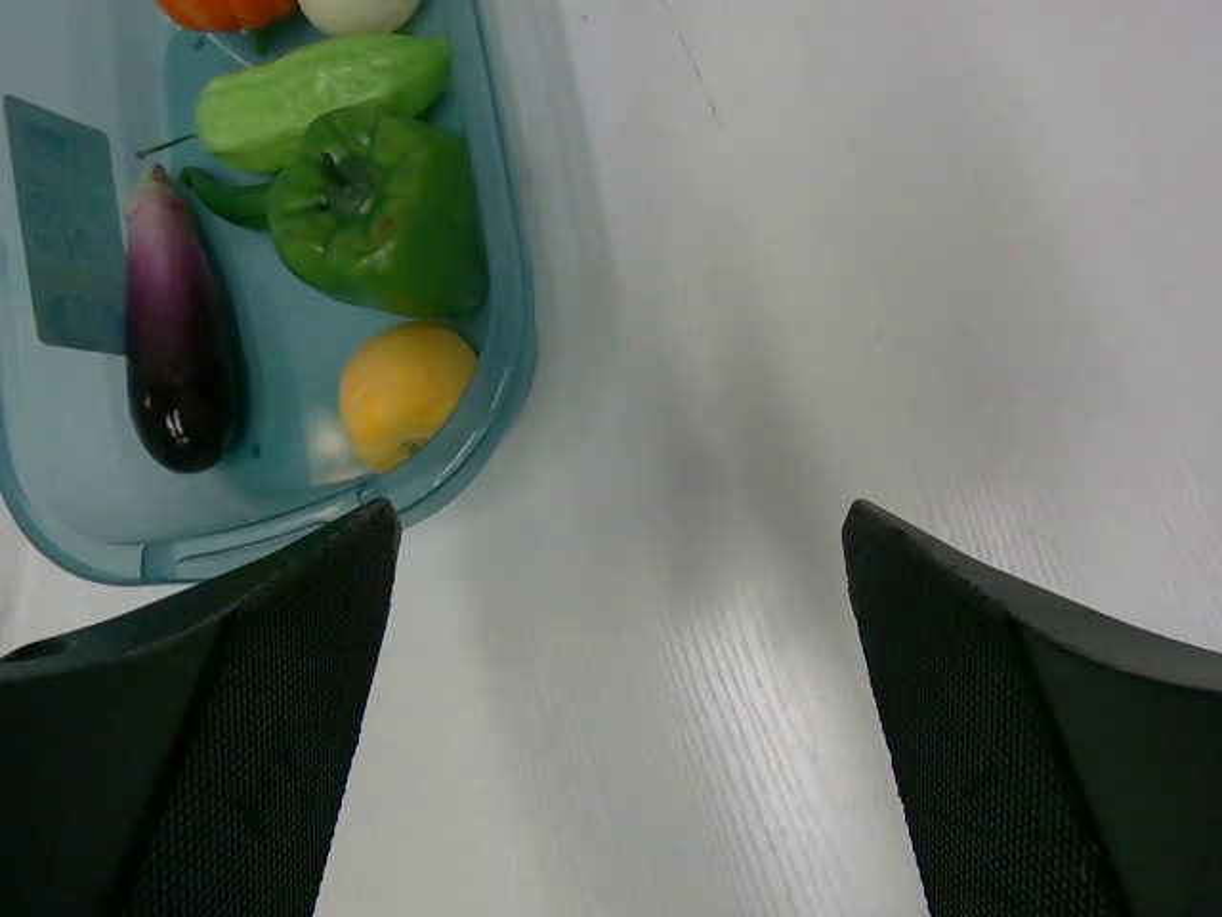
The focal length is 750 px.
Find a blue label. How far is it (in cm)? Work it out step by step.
Position in the image: (67, 228)
Opposite edges: (21, 230), (118, 218)
Size in the image = √((118 - 21)² + (230 - 218)²) = 98 px
Physical size ≈ 4.7 cm
Depth = focal length × physical size / size in the image = 750 × 4.7 / 98 = 36.0 cm
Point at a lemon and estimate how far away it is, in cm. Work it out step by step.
Position in the image: (403, 392)
Opposite edges: (349, 440), (456, 333)
Size in the image = √((456 - 349)² + (440 - 333)²) = 151 px
Physical size ≈ 6.1 cm
Depth = focal length × physical size / size in the image = 750 × 6.1 / 151 = 30.3 cm
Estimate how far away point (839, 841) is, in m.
0.29
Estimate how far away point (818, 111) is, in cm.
31.9
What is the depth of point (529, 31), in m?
0.36
